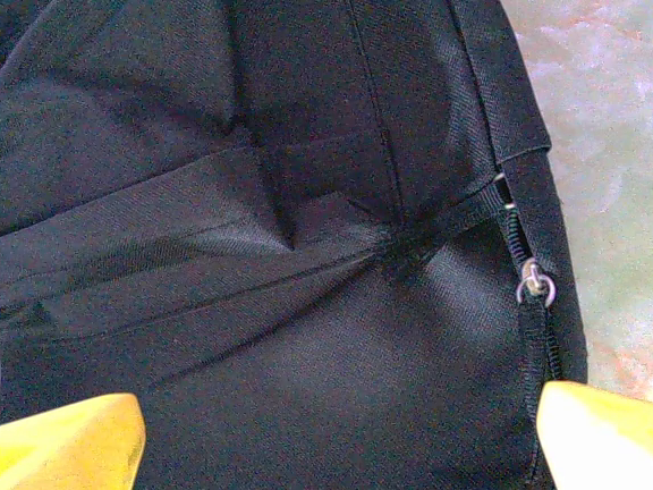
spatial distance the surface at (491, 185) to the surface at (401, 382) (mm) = 78
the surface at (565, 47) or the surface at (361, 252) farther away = surface at (565, 47)
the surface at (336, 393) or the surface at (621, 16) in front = surface at (336, 393)
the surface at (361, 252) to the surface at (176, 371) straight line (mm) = 106
